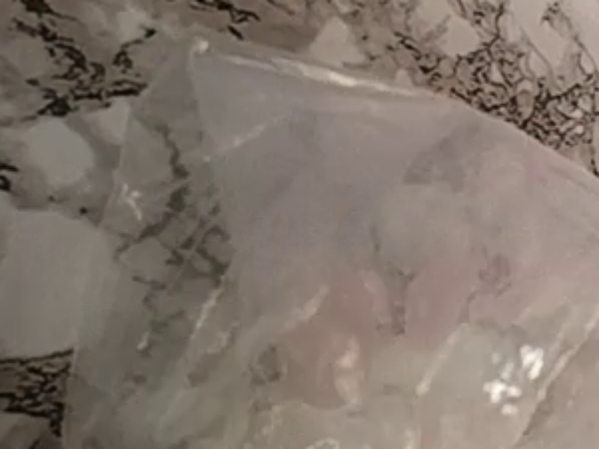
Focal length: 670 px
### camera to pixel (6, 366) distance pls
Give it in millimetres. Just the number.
85

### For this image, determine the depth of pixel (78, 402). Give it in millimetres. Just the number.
94

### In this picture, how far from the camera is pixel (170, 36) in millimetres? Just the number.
99

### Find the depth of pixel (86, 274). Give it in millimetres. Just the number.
93

